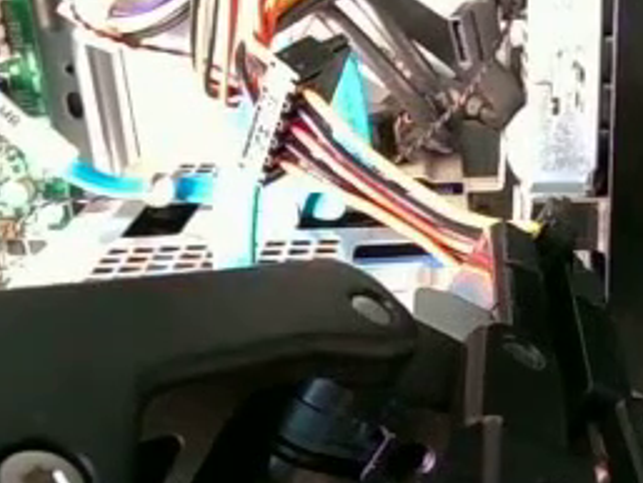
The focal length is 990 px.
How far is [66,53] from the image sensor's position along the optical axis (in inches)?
13.21

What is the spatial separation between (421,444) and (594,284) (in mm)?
51

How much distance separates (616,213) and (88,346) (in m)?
0.105

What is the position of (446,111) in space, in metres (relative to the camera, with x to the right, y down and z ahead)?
(0.034, -0.034, 0.267)

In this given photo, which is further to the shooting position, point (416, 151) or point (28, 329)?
point (416, 151)

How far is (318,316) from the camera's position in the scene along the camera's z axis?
4.33 inches

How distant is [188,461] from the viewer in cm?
10.1

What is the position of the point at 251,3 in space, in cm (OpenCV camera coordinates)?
(-1.7, -6.0, 26.7)

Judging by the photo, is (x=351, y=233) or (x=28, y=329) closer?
(x=28, y=329)

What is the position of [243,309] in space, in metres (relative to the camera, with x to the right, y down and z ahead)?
(-0.008, 0.007, 0.105)

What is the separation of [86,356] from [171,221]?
18.3cm

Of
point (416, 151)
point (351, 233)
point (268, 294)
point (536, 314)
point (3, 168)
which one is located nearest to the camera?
point (268, 294)

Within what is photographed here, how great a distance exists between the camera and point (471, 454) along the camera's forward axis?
0.316 ft

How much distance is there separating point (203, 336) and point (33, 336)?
0.054 ft

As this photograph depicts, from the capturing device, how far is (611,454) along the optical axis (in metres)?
0.118

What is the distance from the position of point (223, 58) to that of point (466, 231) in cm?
12.6

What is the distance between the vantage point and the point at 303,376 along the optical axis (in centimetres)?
10.7

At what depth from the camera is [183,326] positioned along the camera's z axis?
0.321 feet

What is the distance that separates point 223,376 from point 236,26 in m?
0.183

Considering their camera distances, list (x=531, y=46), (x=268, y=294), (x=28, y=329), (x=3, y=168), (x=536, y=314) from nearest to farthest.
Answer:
(x=28, y=329), (x=268, y=294), (x=536, y=314), (x=531, y=46), (x=3, y=168)

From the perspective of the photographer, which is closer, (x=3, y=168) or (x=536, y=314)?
(x=536, y=314)

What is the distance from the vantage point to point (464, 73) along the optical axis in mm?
264

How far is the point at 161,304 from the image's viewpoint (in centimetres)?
9.9
